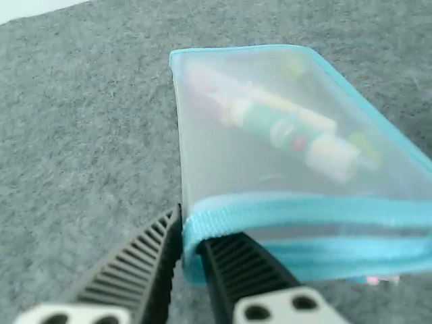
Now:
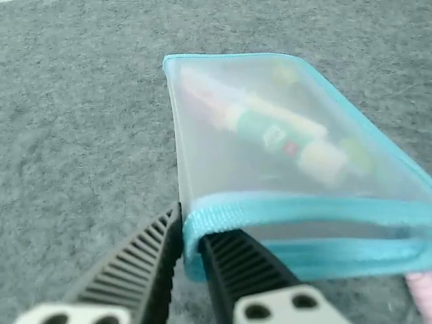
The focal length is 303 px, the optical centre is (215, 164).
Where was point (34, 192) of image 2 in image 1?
out of view
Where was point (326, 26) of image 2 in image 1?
[234, 14]
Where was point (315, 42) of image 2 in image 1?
[226, 31]
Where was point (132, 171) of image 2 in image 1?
[66, 201]
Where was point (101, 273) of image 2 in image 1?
on the gripper
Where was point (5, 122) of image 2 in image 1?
out of view
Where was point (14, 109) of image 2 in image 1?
out of view
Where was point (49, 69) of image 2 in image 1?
out of view
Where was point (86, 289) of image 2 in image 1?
on the gripper
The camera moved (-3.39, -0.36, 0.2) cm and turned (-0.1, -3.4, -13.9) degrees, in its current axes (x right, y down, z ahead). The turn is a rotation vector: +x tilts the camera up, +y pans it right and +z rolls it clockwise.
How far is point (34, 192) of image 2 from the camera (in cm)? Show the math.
Match in image 1: out of view, so can't triangulate
Estimated depth: about 20.7 cm
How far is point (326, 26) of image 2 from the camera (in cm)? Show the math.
Match in image 1: (234, 14)
Lens distortion: small
Corrected for the turn = (234, 14) rotated by (0.1, 3.4, 13.9) degrees = (288, 23)
Parallax in x = 288 - 326 = -38 px
Pixels from centre = 288 - 215 = 73 px
Depth = (focal length * move right - pixels from centre * move ahead) / parallax = (303 * (-3.39) - 73 * 0.2) / (-38) = (-1027.17 - 14.6) / (-38) = -1041.77 / (-38) = 27.4 cm
